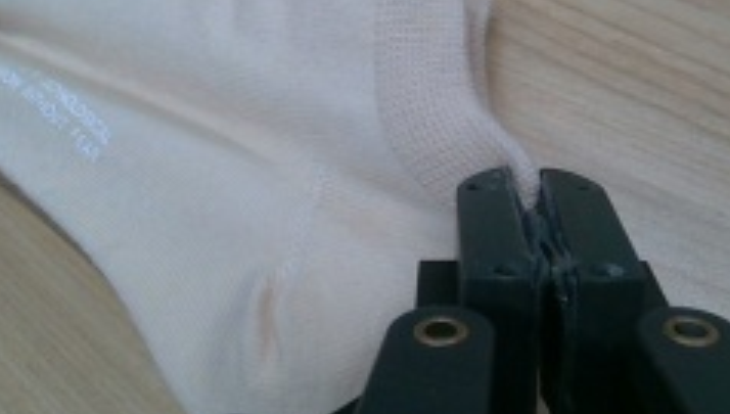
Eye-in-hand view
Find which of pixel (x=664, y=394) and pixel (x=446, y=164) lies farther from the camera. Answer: pixel (x=446, y=164)
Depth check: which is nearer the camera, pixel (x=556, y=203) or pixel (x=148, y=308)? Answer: pixel (x=556, y=203)
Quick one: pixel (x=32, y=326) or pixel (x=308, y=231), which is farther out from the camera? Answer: pixel (x=32, y=326)
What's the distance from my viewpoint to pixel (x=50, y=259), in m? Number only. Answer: 0.158
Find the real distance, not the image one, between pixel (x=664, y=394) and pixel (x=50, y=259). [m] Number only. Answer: 0.137
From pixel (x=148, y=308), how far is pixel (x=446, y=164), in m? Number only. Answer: 0.057
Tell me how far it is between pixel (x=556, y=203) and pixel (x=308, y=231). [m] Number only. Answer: 0.047
